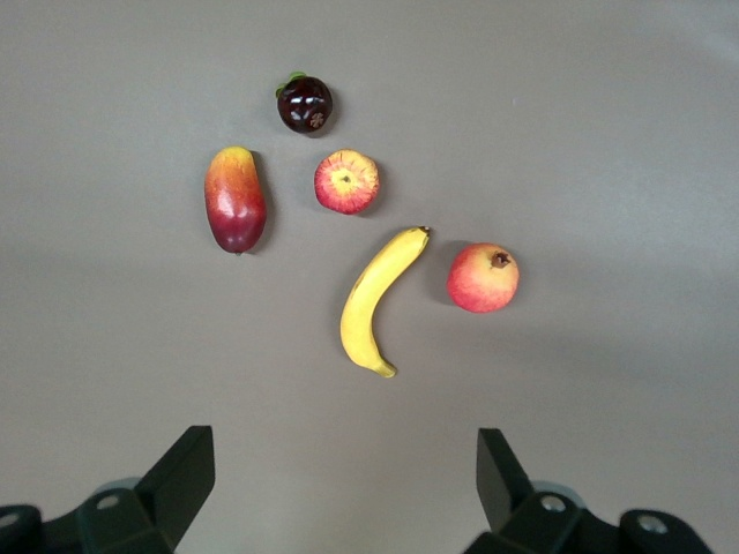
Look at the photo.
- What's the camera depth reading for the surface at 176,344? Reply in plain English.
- In this image, the depth of the surface at 176,344 is roughly 59.1 cm.
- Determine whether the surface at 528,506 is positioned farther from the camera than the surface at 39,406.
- No.
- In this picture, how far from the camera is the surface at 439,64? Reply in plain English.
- The surface at 439,64 appears at a camera distance of 50.4 cm.
